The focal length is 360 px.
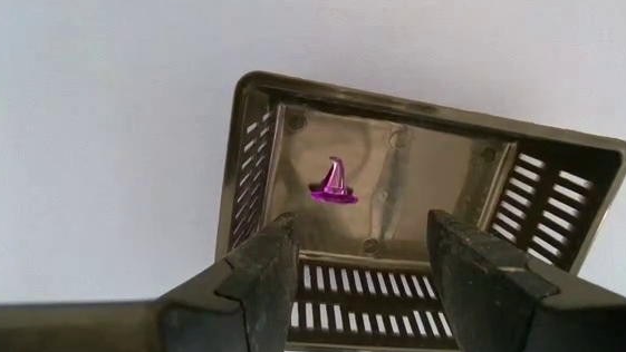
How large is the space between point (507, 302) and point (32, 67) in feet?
0.64

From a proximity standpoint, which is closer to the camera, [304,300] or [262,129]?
[262,129]

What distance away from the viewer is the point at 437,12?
164 millimetres

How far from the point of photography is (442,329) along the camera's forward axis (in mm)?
171

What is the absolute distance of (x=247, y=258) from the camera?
0.246 feet

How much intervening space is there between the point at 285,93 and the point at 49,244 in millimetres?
149

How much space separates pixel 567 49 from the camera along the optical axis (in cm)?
17.4

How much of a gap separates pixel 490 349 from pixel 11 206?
0.21 meters

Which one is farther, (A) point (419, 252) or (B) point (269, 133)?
(A) point (419, 252)

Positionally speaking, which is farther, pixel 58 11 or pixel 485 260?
pixel 58 11

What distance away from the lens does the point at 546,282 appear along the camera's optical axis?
0.202ft

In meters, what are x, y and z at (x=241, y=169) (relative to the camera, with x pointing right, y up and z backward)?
(-0.025, 0.002, -0.130)

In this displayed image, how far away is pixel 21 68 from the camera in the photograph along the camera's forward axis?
0.521 ft

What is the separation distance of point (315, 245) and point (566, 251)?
117 millimetres

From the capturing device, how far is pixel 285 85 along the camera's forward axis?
116mm

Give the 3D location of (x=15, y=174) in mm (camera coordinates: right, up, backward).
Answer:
(-138, 1, -172)

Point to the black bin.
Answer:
(420,228)

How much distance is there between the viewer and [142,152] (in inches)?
6.85
